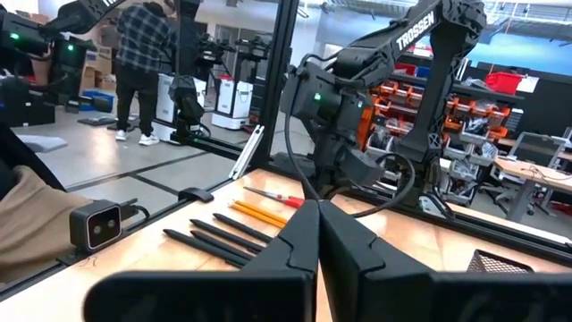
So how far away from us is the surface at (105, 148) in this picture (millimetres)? ~2958 millimetres.
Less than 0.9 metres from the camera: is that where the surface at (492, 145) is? No.
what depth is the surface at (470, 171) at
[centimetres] ~191.5 centimetres.
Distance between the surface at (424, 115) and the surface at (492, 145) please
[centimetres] ~162.6 centimetres.
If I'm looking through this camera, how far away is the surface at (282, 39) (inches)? ~24.8 inches.
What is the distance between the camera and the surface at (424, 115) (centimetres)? ~56.8 centimetres.
